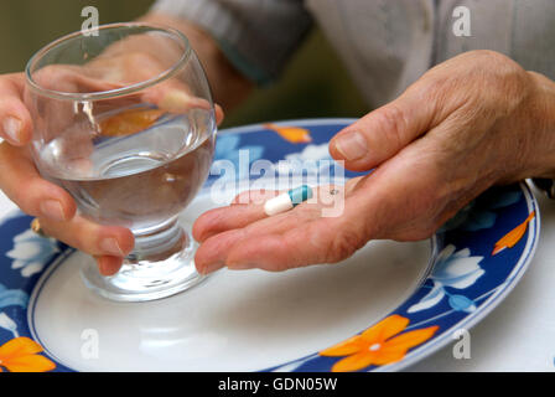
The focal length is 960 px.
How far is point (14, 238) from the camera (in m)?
0.407
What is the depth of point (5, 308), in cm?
36.0
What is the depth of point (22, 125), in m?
0.344
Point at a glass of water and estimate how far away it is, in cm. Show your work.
Location: (126, 143)
Edge pixels: (102, 26), (161, 297)
Size in pixels = √((161 - 102)² + (297 - 26)²) = 277 px
Actual size ≈ 10.2 cm
Depth = focal length · actual size / size in pixels = 960 · 10.2 / 277 = 35.4 cm
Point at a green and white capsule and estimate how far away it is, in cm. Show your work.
Location: (288, 200)
Edge pixels: (264, 211), (311, 189)
Size in pixels = √((311 - 264)² + (211 - 189)²) = 52 px
Actual size ≈ 1.9 cm
Depth = focal length · actual size / size in pixels = 960 · 1.9 / 52 = 35.1 cm
